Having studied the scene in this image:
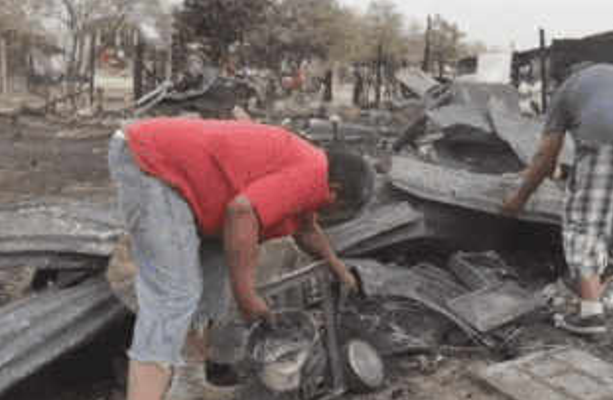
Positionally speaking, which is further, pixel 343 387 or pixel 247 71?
pixel 247 71

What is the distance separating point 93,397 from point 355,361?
1.31 meters

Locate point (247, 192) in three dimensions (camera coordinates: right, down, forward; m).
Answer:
(-0.20, -0.03, 2.75)

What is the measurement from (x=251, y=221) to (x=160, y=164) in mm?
404

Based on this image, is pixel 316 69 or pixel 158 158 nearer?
pixel 158 158

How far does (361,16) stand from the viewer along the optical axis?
50.6 meters

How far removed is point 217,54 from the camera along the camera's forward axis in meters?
26.2

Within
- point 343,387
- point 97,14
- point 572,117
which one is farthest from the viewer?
point 97,14

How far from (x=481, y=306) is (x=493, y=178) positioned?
4.15 feet

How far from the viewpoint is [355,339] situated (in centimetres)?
347

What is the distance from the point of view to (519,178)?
5.05 metres

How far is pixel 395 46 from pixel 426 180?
3829 cm

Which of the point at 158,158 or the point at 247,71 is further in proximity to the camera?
the point at 247,71

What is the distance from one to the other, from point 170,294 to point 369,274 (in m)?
1.49

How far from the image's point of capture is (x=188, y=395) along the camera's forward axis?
11.4 ft

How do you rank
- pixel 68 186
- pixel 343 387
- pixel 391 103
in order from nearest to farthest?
pixel 343 387 → pixel 68 186 → pixel 391 103

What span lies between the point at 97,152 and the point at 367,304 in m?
10.4

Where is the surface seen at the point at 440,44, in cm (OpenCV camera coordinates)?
(758, -878, 4203)

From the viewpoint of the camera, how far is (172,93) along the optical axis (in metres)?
17.4

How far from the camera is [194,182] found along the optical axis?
2879mm

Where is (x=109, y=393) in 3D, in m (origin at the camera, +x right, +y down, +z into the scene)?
(-0.93, 0.92, 3.76)

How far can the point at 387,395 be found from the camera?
3.38m

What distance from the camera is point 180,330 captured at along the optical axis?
2899 mm
